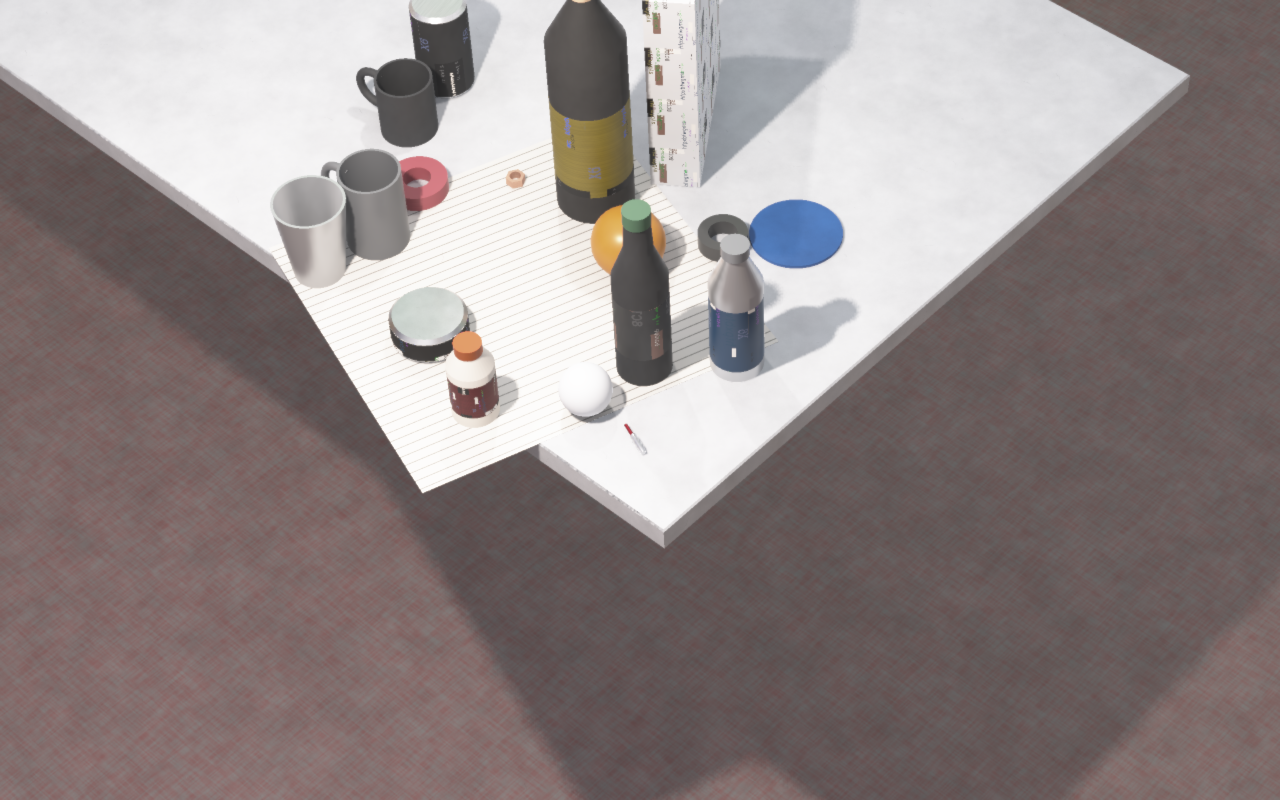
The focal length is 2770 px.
**Question:** Wider than 0.088 m? I mean the ball. Format: JSON
**Answer:** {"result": false}

**Question:** For the log: distance between the nut seen at [515, 175] and the can seen at [443, 44] in metres? Format: JSON
**Answer:** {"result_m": 0.2}

**Question:** how far is it the mug seen at [402, 101] to the ball seen at [585, 389]
Measure in metres. Format: JSON
**Answer:** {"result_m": 0.5}

